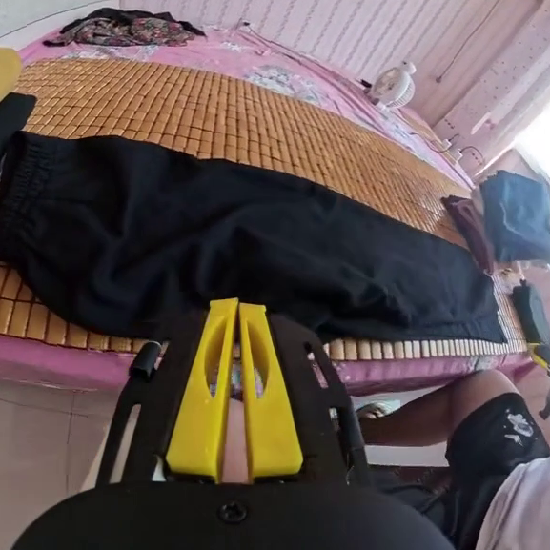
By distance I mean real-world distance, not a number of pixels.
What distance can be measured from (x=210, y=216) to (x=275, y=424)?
0.889 feet

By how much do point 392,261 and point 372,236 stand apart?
0.172ft

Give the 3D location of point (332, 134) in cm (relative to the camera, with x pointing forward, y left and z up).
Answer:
(67.4, -16.0, 37.8)

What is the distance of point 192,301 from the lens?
0.255 meters

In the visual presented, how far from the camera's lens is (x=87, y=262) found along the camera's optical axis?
21.8 cm

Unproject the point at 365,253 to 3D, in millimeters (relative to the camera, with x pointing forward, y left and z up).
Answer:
(402, -139, 35)

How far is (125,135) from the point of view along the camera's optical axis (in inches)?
14.81

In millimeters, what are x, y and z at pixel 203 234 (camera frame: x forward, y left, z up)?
(281, 76, 45)

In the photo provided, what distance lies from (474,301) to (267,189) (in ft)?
1.688

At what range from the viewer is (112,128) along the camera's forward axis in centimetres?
37.5

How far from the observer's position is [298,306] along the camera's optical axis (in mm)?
293

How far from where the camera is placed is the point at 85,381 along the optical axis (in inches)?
8.30

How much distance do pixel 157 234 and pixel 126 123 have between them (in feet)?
0.976

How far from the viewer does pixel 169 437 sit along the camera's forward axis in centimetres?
5.9

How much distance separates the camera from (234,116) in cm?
52.1

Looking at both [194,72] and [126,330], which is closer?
[126,330]

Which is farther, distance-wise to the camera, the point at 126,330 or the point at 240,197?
the point at 240,197

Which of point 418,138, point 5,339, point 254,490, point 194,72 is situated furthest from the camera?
point 418,138

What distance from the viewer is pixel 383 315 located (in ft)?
1.137

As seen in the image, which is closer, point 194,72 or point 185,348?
point 185,348

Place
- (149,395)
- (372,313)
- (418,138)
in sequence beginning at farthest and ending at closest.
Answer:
(418,138), (372,313), (149,395)

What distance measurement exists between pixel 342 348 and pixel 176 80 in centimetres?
70.8

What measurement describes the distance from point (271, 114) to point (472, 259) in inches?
25.52
